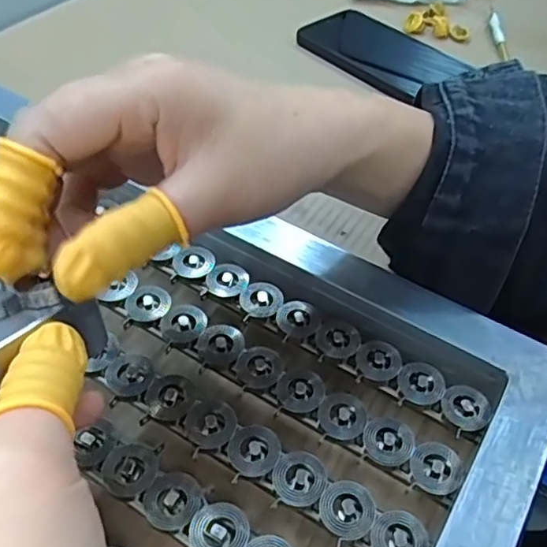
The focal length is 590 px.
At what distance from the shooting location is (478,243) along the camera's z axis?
26.2cm

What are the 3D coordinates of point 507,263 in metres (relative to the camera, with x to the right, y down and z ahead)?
(0.107, -0.005, 0.265)

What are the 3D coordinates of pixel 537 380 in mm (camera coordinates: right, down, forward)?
(117, 48, 256)

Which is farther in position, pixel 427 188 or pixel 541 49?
pixel 541 49

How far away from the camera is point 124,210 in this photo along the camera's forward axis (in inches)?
7.34

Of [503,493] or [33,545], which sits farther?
[503,493]

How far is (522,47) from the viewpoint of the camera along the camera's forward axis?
1.803 ft

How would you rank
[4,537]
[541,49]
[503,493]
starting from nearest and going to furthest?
1. [4,537]
2. [503,493]
3. [541,49]

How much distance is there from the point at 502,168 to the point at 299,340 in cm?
12.2

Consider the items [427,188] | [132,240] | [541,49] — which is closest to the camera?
[132,240]

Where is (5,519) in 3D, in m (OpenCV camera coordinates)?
(-0.054, 0.050, 0.121)

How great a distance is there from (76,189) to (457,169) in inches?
6.33

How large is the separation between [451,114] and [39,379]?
20.1 cm

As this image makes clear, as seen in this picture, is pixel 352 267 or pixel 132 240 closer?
pixel 132 240

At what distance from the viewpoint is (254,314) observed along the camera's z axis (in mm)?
290

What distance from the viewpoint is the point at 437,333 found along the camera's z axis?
0.271 metres

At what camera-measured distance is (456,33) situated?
544mm

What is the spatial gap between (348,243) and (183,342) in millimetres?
134

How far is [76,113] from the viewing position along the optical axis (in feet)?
0.602

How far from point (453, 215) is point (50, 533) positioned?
0.658 feet

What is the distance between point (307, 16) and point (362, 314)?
0.469 meters

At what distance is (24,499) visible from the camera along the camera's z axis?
125 mm

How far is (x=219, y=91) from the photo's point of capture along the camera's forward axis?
0.652ft
